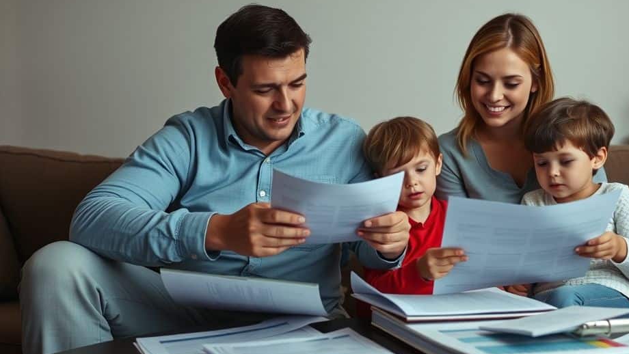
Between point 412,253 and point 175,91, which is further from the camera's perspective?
point 175,91

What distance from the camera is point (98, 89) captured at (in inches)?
169

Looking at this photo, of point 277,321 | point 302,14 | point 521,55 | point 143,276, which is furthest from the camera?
point 302,14

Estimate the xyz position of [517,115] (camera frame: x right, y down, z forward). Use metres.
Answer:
(0.54, -0.16, 2.17)

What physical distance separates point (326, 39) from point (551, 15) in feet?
3.96

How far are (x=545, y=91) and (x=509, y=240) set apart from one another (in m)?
0.89

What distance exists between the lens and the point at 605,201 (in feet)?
4.67

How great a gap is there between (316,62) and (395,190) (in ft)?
9.29

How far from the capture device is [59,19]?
14.0ft

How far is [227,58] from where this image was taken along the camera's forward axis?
1903 mm

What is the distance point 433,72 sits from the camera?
428 cm

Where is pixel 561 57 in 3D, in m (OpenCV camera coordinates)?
(1.32, -0.64, 4.34)

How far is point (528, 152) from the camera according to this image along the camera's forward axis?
2.19 metres

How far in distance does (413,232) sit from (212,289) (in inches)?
26.7

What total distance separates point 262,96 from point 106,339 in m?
0.61

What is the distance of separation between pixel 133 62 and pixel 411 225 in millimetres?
2628

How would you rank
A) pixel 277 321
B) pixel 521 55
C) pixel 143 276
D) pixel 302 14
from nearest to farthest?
pixel 277 321 < pixel 143 276 < pixel 521 55 < pixel 302 14

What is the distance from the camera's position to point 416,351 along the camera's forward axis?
1274 mm

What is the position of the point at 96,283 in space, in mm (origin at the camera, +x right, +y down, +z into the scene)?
(-426, 209, 1648)

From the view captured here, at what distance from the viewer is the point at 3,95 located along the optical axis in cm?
440

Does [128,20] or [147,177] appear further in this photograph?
[128,20]

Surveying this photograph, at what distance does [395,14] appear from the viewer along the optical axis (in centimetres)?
423

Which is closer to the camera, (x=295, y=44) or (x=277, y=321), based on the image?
(x=277, y=321)
